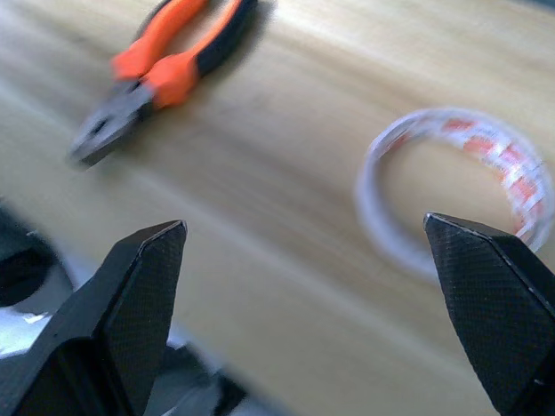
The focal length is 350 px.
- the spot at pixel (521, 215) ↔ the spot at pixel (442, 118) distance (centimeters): 7
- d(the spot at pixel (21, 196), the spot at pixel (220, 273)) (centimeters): 12
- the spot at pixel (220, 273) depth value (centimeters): 17
